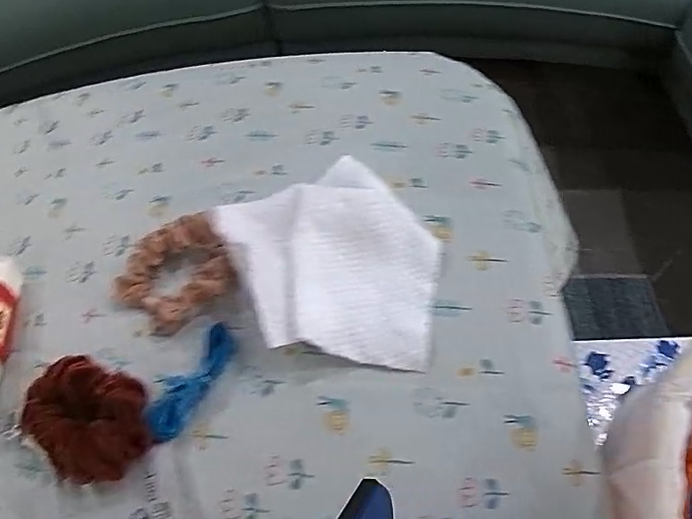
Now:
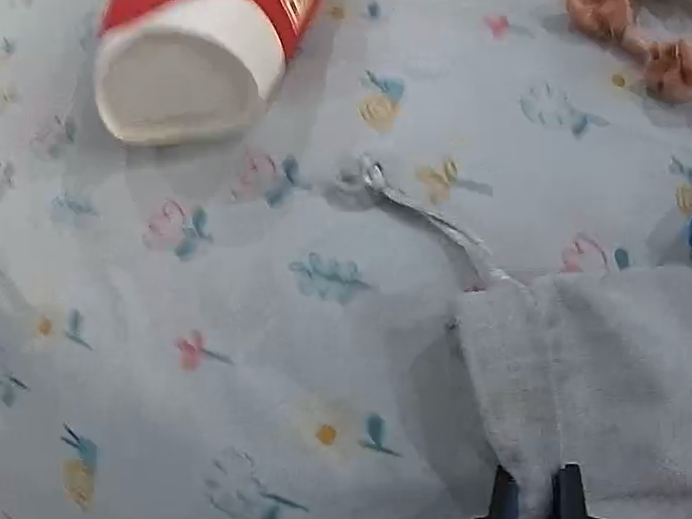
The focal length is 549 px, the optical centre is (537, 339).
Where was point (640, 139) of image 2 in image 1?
[145, 367]
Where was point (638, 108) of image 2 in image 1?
[150, 345]
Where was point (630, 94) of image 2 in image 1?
[144, 339]
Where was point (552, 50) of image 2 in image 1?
[110, 322]
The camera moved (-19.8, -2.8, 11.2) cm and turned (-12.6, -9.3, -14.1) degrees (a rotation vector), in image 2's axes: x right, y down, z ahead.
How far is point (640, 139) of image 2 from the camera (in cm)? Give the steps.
Same point in image 1: (145, 367)
Lens distortion: too large to triangulate
Depth ≈ 16.0 cm
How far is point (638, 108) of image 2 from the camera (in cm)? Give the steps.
Same point in image 1: (150, 345)
Lens distortion: too large to triangulate
Depth ≈ 16.2 cm
